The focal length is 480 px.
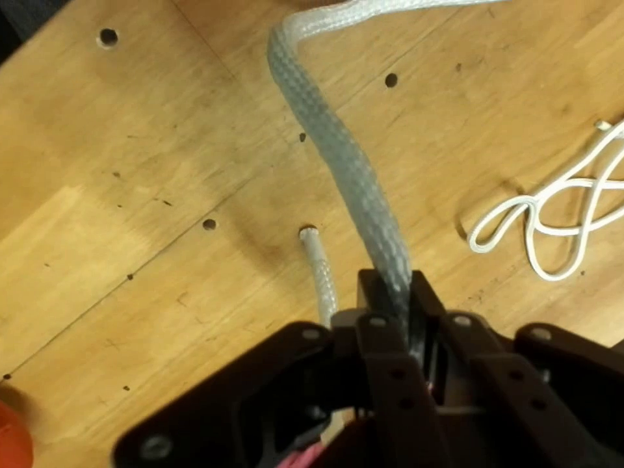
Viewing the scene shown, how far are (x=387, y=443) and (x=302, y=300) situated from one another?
327 mm

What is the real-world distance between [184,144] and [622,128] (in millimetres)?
336

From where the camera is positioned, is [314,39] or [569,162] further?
[569,162]

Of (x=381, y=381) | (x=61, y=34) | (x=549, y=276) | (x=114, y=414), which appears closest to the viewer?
(x=381, y=381)

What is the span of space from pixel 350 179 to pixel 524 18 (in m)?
0.24

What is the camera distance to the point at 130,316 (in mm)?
364

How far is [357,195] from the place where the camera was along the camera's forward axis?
157 mm

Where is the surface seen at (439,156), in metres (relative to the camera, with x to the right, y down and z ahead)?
(0.097, -0.058, 0.363)

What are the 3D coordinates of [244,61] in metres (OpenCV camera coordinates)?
(-0.041, -0.104, 0.288)

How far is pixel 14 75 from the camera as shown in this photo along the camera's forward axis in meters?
0.26

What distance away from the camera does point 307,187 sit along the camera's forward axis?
1.134ft

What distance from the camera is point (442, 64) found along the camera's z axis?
32.3cm

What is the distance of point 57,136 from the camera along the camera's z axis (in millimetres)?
282

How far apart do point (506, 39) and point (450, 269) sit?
19.4cm

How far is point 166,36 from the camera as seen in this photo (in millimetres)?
270

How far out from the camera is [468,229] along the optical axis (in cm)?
41.0

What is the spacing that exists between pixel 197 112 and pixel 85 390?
0.25m

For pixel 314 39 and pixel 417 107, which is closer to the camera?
pixel 314 39

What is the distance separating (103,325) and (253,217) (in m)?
0.14

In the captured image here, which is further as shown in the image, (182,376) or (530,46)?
(182,376)

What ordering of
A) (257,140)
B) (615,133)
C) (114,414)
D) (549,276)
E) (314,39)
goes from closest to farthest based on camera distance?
(314,39)
(257,140)
(615,133)
(114,414)
(549,276)

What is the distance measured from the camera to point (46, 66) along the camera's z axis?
0.26 meters

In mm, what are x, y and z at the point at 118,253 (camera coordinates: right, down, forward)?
(-136, 13, 333)
